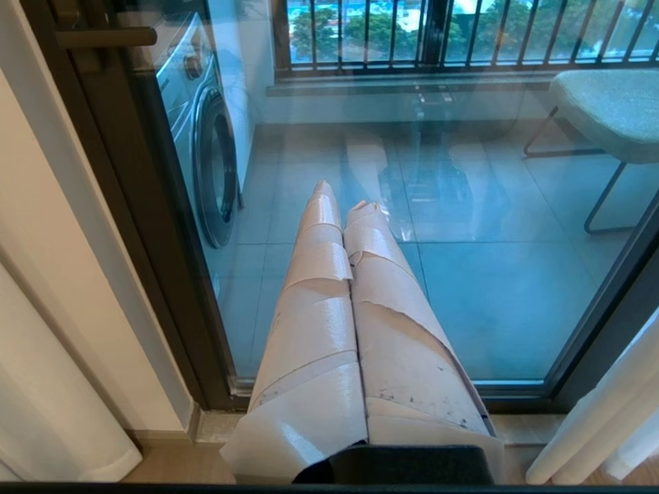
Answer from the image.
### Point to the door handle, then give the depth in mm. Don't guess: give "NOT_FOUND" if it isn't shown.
(103, 36), 508 millimeters

